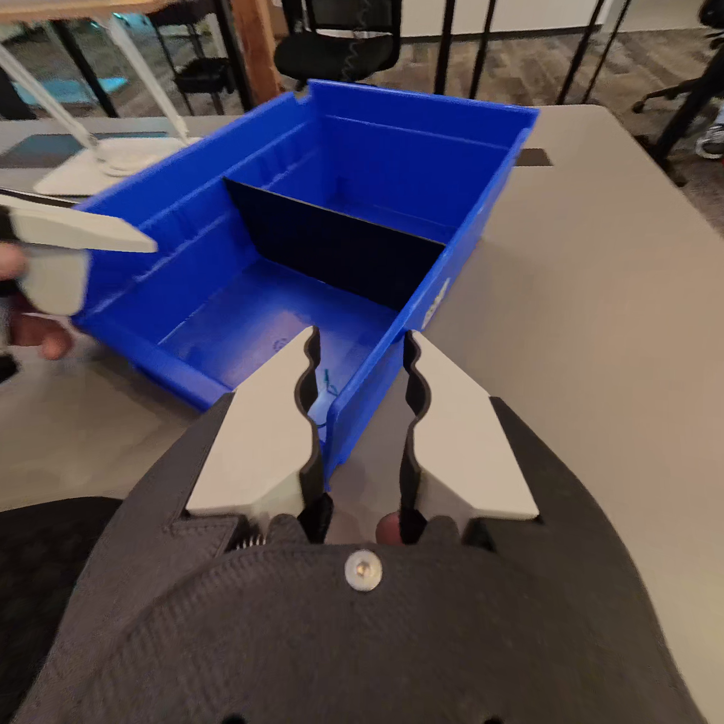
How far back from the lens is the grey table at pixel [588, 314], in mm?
247 millimetres

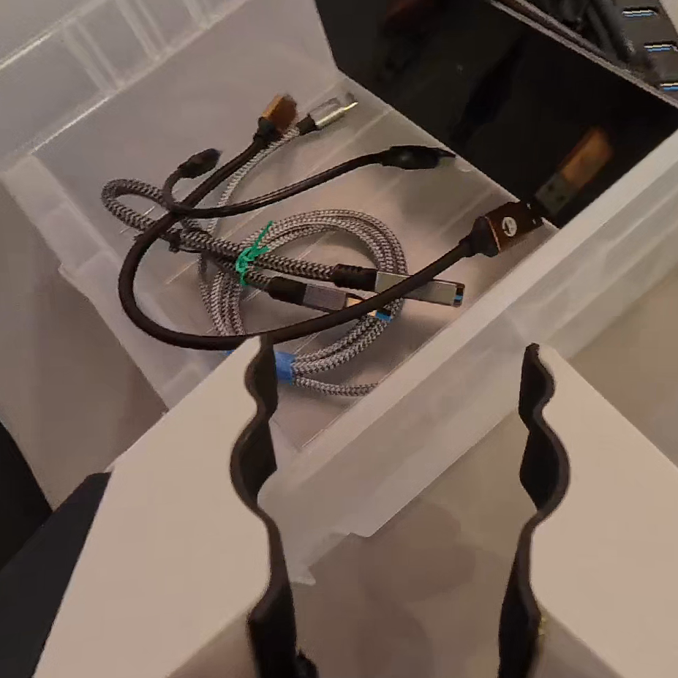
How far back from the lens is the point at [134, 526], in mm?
83 millimetres

